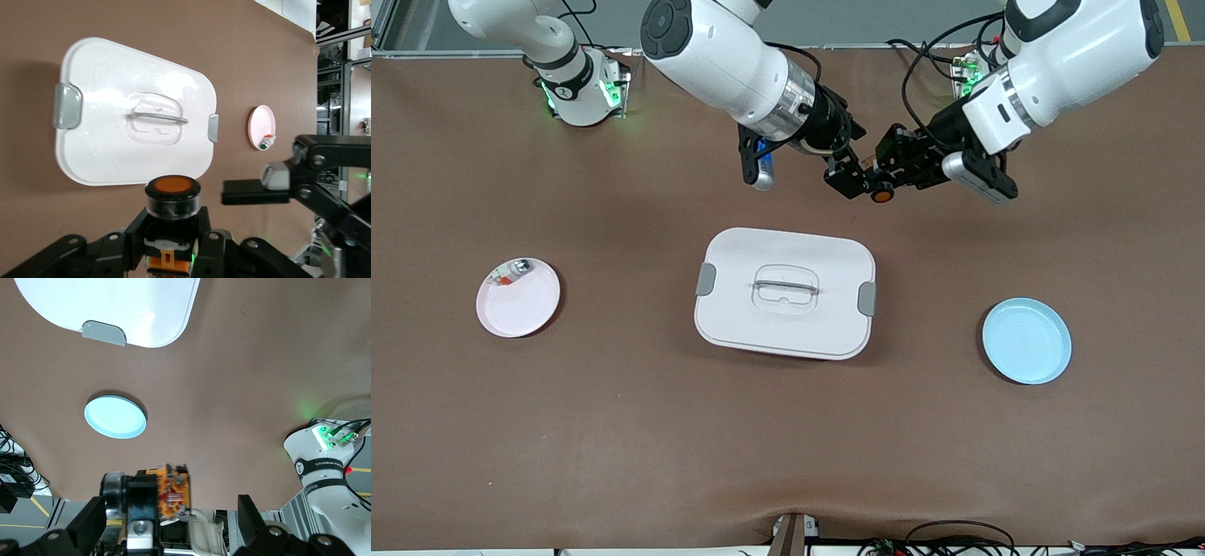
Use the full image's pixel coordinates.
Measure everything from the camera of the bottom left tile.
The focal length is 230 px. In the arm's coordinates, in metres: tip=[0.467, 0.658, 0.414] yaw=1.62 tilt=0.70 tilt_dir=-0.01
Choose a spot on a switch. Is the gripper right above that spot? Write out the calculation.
Switch: at (169, 494)
Going straight down, the gripper lands at: (188, 298)
Error right in the image ≈ -0.004 m
Error up in the image ≈ -0.022 m
Image right, in the arm's axes = (cos(yaw), sin(yaw)) = (cos(1.62), sin(1.62)) = (-0.049, 0.999)
Image up, in the arm's axes = (-sin(yaw), cos(yaw)) = (-0.999, -0.049)
Move = error right · image right + error up · image up = -0.004 · (-0.049, 0.999) + (-0.022) · (-0.999, -0.049) = (0.022, -0.003) m
Target = tip + move = (0.467, 0.658) + (0.022, -0.003) = (0.489, 0.655) m
Length of the move = √(0.022² + (-0.003)²) = 0.022 m
Lined up (within 0.02 m)? 0.022 ≥ 0.02, so no
